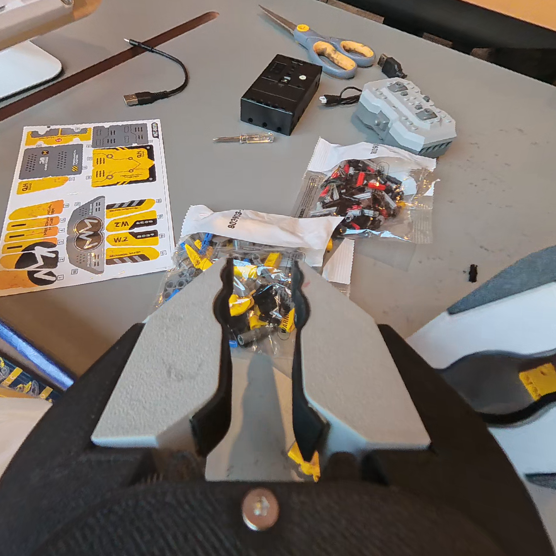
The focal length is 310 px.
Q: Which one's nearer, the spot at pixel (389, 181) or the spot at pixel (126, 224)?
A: The spot at pixel (126, 224).
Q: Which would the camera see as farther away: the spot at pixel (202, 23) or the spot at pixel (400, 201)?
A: The spot at pixel (202, 23) is more distant.
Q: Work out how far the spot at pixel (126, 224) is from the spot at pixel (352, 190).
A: Around 19.6 cm, point to point.
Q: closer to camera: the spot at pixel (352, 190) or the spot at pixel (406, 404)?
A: Going with the spot at pixel (406, 404).
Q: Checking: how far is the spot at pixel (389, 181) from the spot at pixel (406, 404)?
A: ~27.1 cm
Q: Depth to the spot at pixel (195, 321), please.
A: 9.3 cm from the camera.
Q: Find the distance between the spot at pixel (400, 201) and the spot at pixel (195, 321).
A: approx 25.6 cm
